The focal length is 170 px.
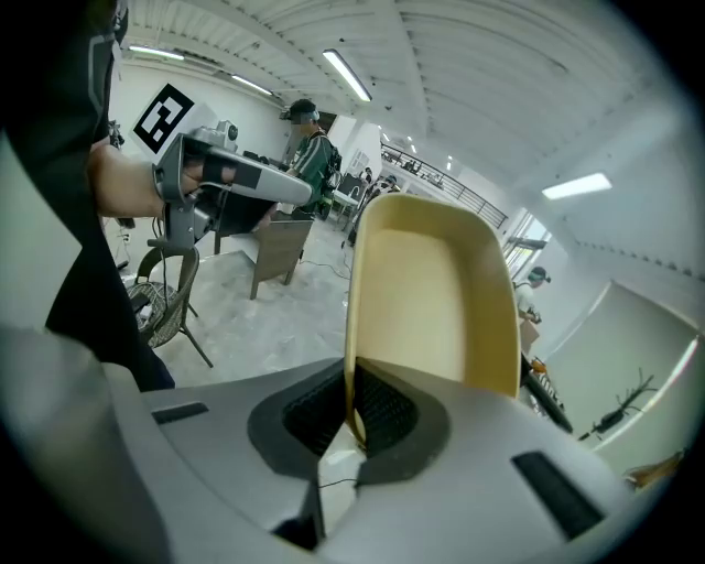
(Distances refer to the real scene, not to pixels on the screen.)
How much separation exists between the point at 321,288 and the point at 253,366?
1109 mm

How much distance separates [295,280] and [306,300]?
298 millimetres

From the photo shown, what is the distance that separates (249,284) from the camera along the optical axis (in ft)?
4.56

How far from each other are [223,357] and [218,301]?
1.594 feet

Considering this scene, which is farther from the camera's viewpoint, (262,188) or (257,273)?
(257,273)

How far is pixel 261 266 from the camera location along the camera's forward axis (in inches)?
44.59

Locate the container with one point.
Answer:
(430, 297)

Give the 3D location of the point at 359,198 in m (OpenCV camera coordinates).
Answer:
(0.088, -1.891, 3.644)

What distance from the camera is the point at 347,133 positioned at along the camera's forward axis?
3271 mm

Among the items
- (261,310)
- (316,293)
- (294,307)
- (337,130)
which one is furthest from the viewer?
(337,130)

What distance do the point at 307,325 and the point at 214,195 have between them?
4.525ft

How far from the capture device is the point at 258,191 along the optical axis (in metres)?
0.12

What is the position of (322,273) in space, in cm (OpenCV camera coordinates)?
(-43.3, -7.7, 210.3)

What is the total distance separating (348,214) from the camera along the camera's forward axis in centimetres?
394.5

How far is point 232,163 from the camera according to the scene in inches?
4.02

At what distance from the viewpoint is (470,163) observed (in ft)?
7.63

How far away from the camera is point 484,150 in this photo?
1917 mm

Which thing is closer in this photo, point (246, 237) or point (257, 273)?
point (257, 273)
